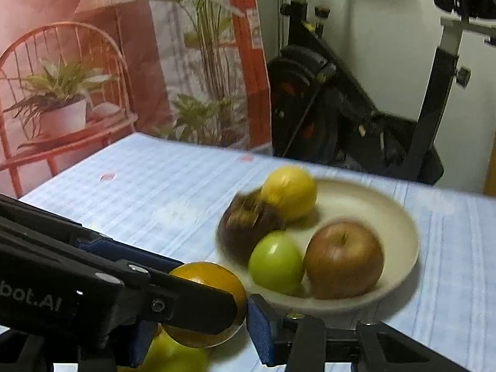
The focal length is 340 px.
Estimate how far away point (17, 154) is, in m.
0.864
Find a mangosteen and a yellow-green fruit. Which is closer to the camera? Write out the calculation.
Mangosteen: pixel (248, 219), depth ~ 27.3 cm
Yellow-green fruit: pixel (288, 188), depth ~ 31.5 cm
Comparison: 27.3 < 31.5
Closer to the camera: mangosteen
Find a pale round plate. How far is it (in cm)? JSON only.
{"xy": [341, 200], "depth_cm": 34.3}
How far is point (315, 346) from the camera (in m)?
0.078
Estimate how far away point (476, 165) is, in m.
0.841
